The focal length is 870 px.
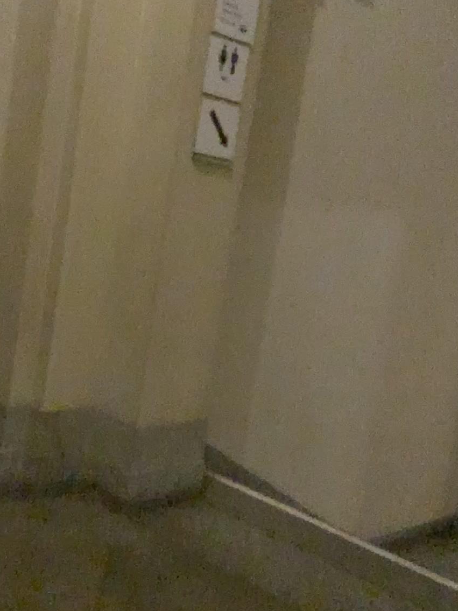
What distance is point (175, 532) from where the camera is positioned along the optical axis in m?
3.15

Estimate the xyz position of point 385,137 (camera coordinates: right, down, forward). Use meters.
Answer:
(0.85, -0.91, 4.72)

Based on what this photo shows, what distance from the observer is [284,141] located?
4138 mm

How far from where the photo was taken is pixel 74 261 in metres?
3.35

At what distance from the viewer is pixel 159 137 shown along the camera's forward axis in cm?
323

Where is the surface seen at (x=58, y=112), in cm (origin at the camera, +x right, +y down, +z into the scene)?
(-63, -71, 317)

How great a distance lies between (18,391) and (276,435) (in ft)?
5.39

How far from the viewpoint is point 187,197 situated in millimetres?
3287

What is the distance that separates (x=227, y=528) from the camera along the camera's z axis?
327cm

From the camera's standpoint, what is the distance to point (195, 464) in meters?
3.56

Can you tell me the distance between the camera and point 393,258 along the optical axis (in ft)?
16.2

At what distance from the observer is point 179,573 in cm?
282

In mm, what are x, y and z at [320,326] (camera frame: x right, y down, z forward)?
(487, 113, 4621)

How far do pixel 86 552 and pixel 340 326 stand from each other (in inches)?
89.9

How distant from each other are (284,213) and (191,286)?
1.03 metres
